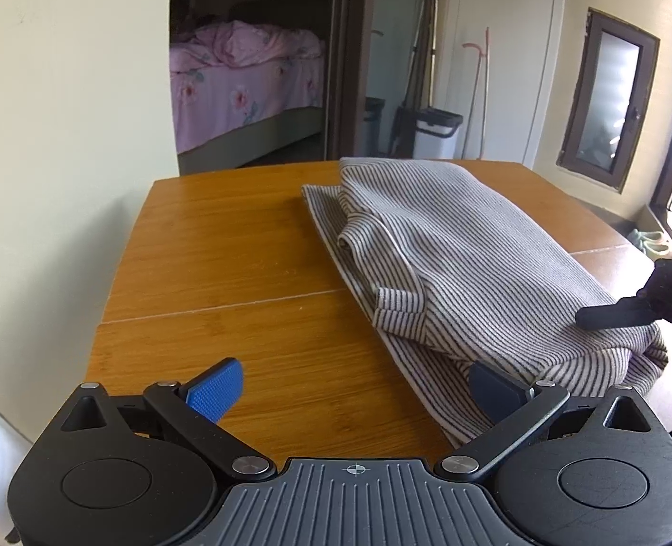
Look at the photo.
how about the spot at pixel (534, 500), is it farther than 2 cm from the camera Yes
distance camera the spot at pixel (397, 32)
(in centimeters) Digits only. 159.2
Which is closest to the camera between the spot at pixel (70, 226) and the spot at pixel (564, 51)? spot at pixel (70, 226)
